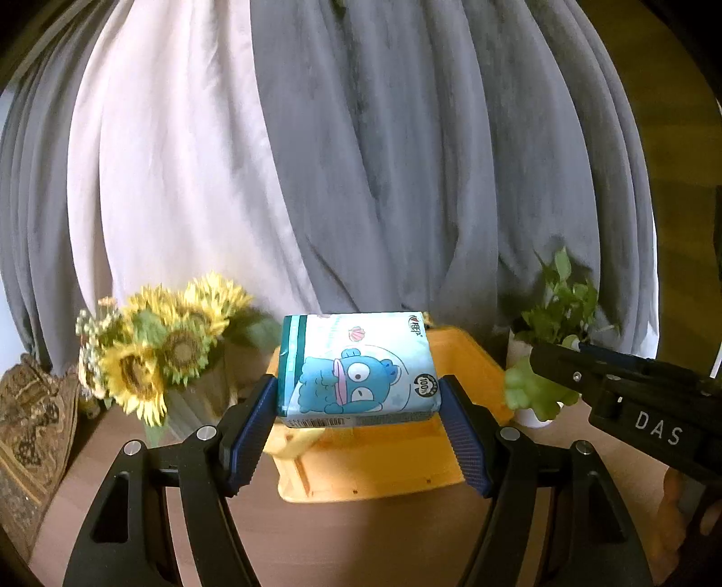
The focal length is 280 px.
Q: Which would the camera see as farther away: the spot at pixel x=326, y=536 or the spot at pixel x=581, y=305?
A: spot at pixel x=581, y=305
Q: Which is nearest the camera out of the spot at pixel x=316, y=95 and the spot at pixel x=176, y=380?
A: spot at pixel x=176, y=380
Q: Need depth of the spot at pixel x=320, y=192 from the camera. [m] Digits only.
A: 0.375
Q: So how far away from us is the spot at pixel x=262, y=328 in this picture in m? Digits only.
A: 0.412
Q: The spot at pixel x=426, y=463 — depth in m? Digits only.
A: 0.292
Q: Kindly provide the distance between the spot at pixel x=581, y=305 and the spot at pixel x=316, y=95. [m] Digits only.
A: 0.467
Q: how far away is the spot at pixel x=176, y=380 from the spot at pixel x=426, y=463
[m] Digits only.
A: 0.295
